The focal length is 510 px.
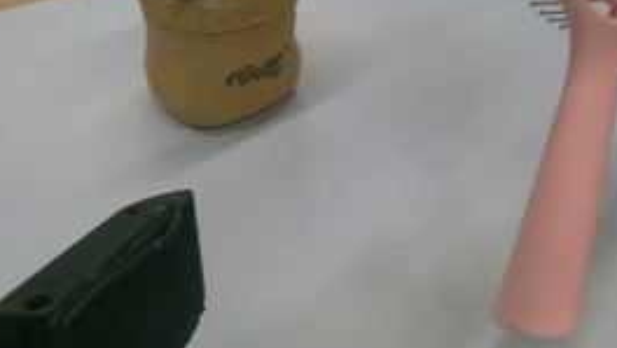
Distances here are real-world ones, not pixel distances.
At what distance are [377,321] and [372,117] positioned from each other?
0.131m

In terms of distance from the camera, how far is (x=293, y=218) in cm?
25.0

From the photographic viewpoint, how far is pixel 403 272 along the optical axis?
22.9 cm

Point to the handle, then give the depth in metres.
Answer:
(569,206), 0.158 metres

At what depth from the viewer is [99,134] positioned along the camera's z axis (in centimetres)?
28.7

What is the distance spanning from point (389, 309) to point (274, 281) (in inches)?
2.03

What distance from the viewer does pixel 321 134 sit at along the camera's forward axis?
291mm

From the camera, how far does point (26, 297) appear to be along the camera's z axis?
0.066 m

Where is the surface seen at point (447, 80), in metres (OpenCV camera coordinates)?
(0.093, -0.062, 0.329)

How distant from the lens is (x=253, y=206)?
0.838ft

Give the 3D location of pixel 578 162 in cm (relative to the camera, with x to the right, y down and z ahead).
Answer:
(8.8, -0.4, 15.6)

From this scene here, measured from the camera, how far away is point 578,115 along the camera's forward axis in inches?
6.10

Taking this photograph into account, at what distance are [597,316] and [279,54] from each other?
0.669 ft

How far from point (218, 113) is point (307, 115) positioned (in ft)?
0.170

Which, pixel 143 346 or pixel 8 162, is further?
pixel 8 162

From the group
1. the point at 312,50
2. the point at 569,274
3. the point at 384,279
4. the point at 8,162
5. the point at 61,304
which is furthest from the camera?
the point at 312,50

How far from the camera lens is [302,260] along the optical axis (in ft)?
0.766

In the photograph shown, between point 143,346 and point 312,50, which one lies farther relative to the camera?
point 312,50
